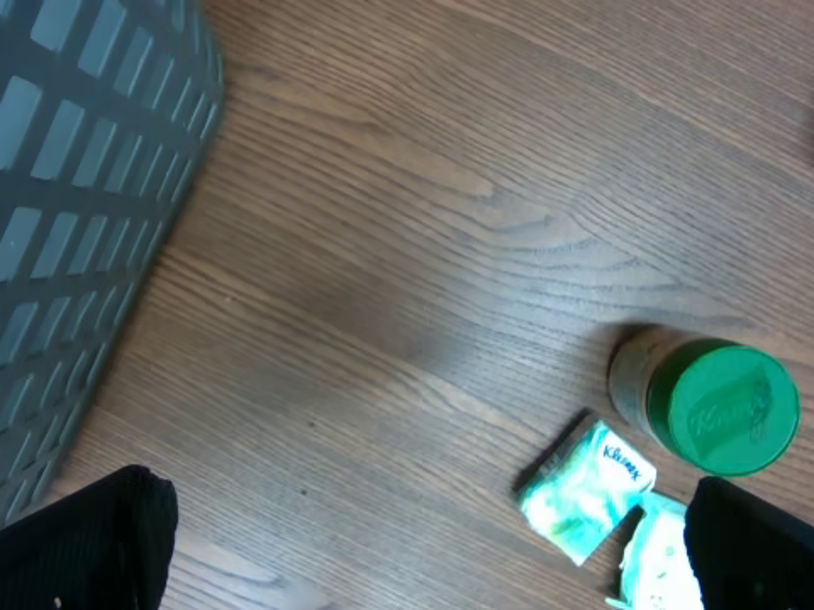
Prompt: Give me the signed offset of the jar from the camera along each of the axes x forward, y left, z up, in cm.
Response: (26.3, -13.4, -4.0)

